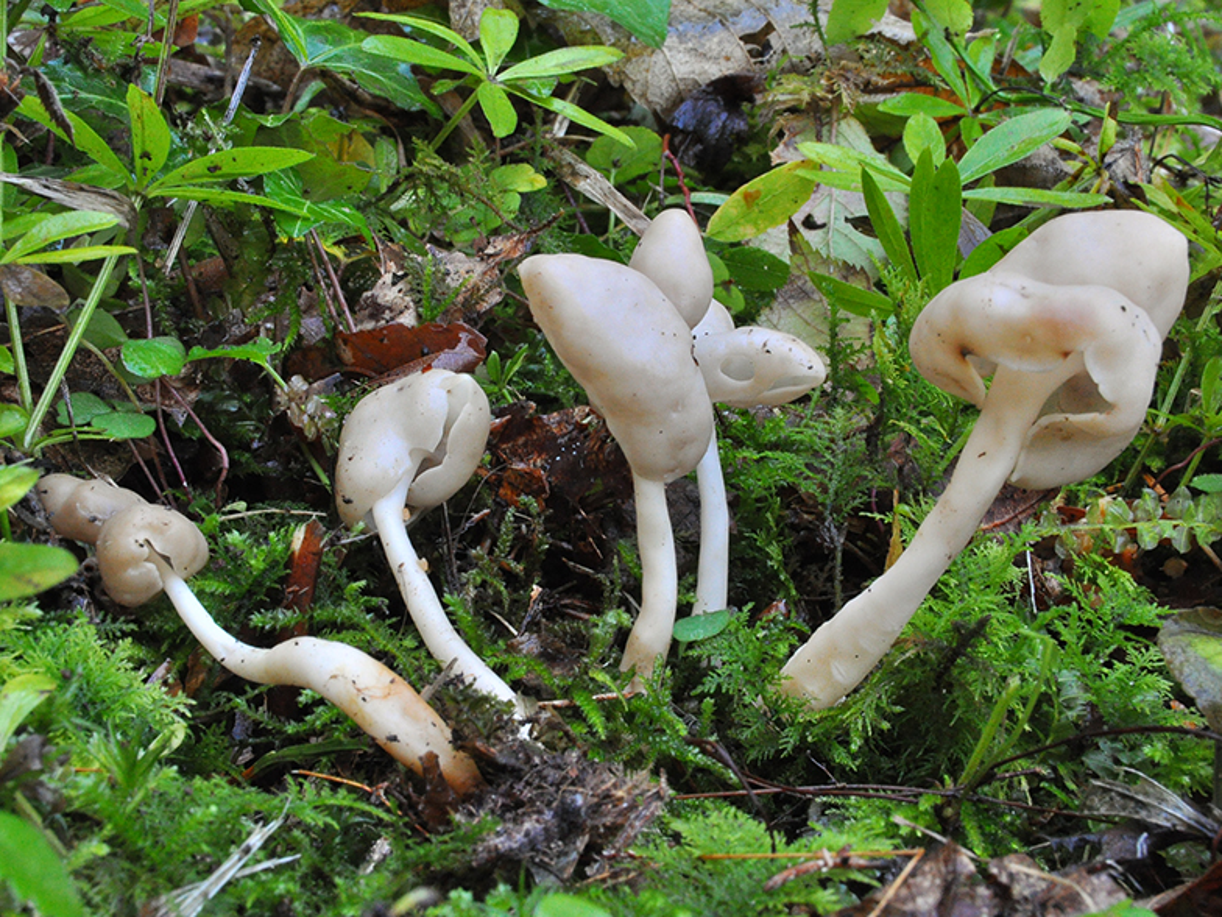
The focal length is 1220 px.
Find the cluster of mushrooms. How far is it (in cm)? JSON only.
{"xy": [661, 429], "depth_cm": 15.4}
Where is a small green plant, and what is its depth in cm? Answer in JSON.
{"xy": [491, 74], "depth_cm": 19.4}
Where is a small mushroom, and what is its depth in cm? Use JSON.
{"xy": [1029, 409], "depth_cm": 14.3}
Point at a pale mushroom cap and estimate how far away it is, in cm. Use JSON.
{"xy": [1037, 350], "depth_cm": 13.4}
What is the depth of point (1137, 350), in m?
0.130
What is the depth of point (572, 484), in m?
0.195
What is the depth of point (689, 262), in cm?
15.9
